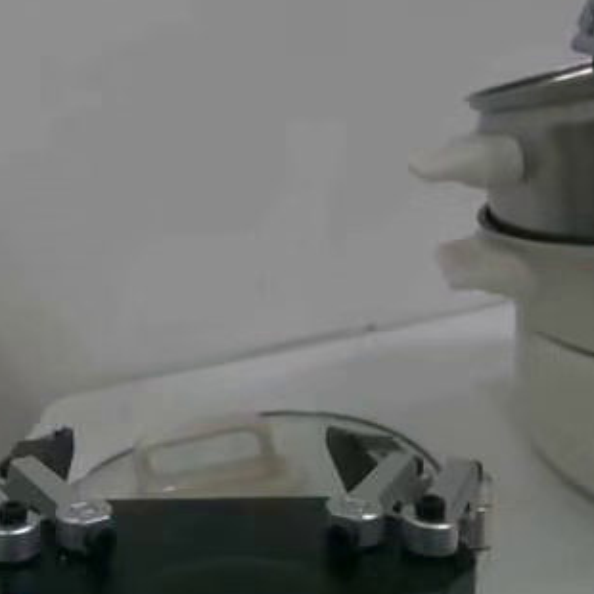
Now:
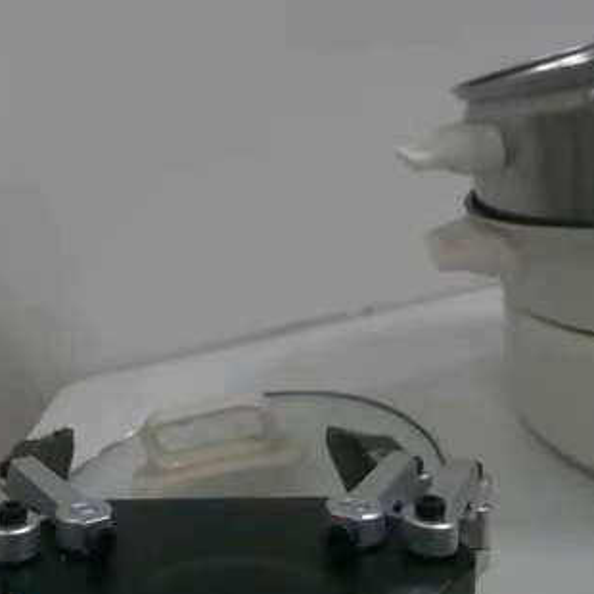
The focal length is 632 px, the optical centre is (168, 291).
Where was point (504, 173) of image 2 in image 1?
[522, 187]
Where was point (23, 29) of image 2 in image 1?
[20, 31]
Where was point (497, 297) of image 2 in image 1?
[510, 318]
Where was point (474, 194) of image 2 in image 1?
[488, 209]
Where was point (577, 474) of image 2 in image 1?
out of view
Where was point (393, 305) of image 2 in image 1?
[396, 322]
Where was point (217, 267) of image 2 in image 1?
[215, 279]
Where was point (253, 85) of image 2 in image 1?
[256, 93]
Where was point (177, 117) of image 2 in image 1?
[176, 125]
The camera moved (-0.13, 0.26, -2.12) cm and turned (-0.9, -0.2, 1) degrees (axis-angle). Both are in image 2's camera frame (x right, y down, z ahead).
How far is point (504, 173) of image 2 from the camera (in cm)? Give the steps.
In image 1: (522, 187)
Lens distortion: small
With the camera's turn undone = (522, 187) rotated by (0.9, 0.2, -1) degrees = (524, 170)
Disparity in x = 524 - 504 = 20 px
Pixels from centre = 524 - 168 = 356 px
Depth = (focal length × move right - pixels from centre × move ahead) / disparity = (632 × (-0.13) - 356 × (-2.12)) / 20 = (-82.16 - (-754.72)) / 20 = 672.56 / 20 = 33.6 cm
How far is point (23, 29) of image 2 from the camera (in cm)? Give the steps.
In image 1: (20, 31)
Lens distortion: small
With the camera's turn undone = (20, 31) rotated by (0.9, 0.2, -1) degrees = (17, 22)
Disparity in y = 22 - 29 = -7 px, too small to triangulate
Estimated depth ≈ 66.9 cm
